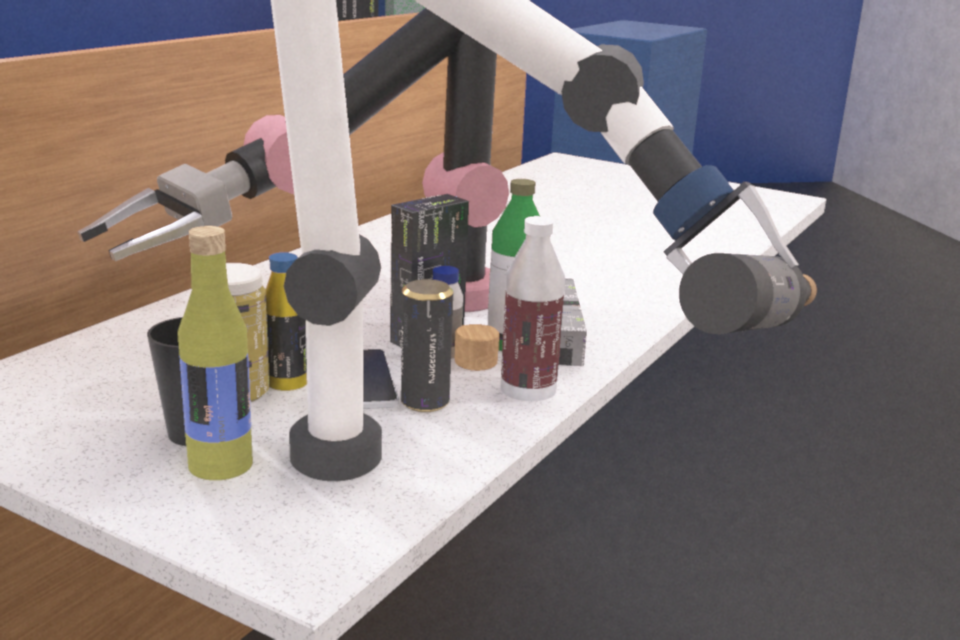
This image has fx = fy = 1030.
Estimate how far the bottle @ (533, 316) lies from the cylinder @ (476, 347) in the physical scene. Use metres.
About 0.116 meters
In three-dimensional space, how far apart are the spot at pixel (440, 297) and the spot at pixel (743, 265) (metres)?
About 0.382 meters
The spot at pixel (284, 561) or the spot at pixel (594, 342), which one's closer?
The spot at pixel (284, 561)
How far is the cylinder @ (476, 347) from me, looking through this camera (metres)?
About 1.187 meters
What distance separates the bottle @ (533, 316) from the camera (metres)?
About 1.094 meters
Please tell me whether the spot at pixel (203, 302) or the spot at pixel (141, 21) is farther from the camera.
The spot at pixel (141, 21)
Looking at this photo, is the spot at pixel (440, 297) farther from the camera than the spot at pixel (735, 334)? (Y/N)
N
